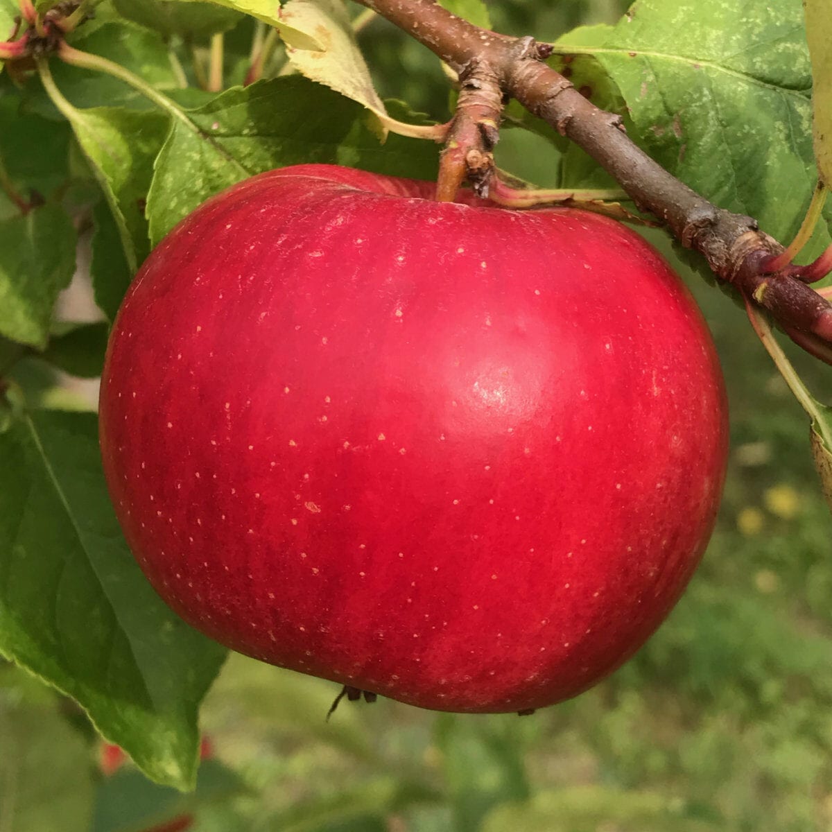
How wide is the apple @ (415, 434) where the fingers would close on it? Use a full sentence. A grasp on the apple @ (415, 434) requires a jaw opening of about 7.7 centimetres.
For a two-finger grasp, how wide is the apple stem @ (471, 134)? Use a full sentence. The breadth of the apple stem @ (471, 134) is about 0.7 centimetres.
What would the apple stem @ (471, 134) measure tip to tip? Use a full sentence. Based on the photo, the length of the apple stem @ (471, 134) is estimated at 1.9 centimetres.
